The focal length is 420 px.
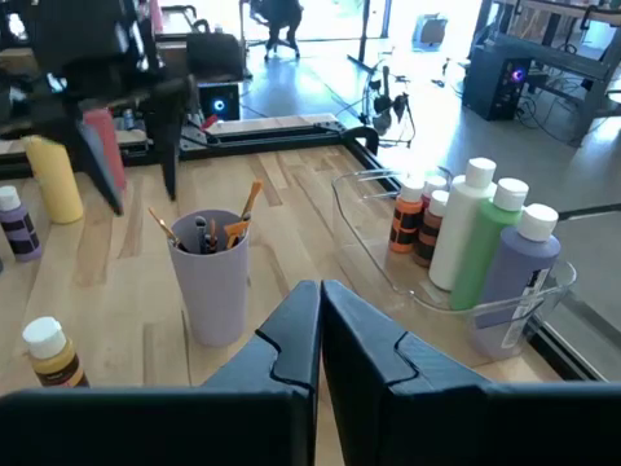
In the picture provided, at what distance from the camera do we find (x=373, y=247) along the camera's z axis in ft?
1.951

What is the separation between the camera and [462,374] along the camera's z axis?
0.204 ft

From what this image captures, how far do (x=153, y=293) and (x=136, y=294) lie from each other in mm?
20

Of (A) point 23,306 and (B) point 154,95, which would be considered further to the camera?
(A) point 23,306

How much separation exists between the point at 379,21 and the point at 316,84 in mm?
1605

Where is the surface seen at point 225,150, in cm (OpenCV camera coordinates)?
(-16.8, -16.2, 81.6)

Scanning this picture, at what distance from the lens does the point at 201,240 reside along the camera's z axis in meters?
0.389

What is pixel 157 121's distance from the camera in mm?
285

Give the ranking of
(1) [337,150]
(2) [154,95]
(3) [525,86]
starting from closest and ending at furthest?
1. (2) [154,95]
2. (1) [337,150]
3. (3) [525,86]

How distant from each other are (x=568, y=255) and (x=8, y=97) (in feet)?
7.209

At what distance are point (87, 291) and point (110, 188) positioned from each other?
0.265m

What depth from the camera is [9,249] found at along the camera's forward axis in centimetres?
54.9

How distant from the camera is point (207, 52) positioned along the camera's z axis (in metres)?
0.277

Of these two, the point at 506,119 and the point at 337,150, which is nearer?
the point at 337,150

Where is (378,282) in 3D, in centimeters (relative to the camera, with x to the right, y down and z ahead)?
(8.5, 6.3, 53.6)

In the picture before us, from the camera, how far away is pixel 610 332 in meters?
1.592

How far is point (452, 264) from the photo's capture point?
0.505 m

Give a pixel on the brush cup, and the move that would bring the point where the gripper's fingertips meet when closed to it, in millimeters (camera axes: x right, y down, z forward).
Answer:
(210, 277), offset (-96, 23, 266)
